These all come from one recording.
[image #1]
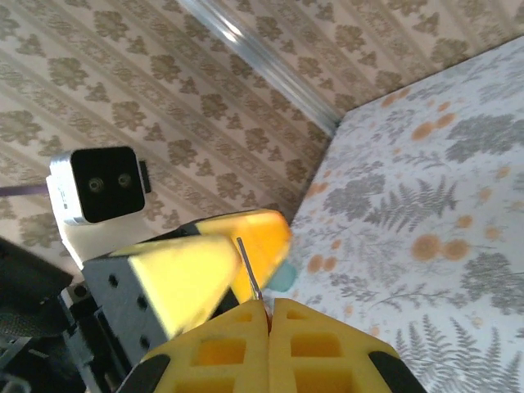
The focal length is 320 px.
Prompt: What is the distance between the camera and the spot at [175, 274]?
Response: The camera is 12.0 cm from the spot at [175, 274].

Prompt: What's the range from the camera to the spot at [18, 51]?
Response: It's about 59.5 cm away.

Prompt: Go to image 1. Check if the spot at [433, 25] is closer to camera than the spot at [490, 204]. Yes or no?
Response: No.

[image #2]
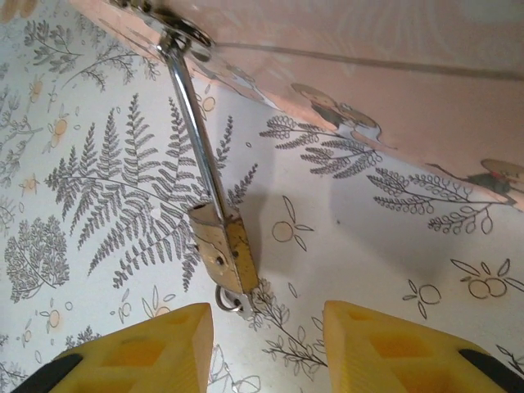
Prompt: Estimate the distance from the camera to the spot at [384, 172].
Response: Close to 10.8 cm.

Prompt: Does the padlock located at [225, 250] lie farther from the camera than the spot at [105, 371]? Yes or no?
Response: Yes.

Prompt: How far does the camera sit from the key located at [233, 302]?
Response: Looks like 12.3 cm.

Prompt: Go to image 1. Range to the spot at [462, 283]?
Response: Approximately 35.9 cm.

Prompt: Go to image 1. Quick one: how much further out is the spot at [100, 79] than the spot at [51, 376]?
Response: 43.5 cm farther.

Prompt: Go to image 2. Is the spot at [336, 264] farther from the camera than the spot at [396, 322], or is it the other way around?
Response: Farther: the spot at [336, 264]

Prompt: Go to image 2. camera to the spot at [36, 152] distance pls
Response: Somewhere near 22.2 cm.

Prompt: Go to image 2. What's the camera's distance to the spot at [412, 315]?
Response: It's about 9.5 cm away.

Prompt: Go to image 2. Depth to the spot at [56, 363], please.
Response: 6.1 cm or so.

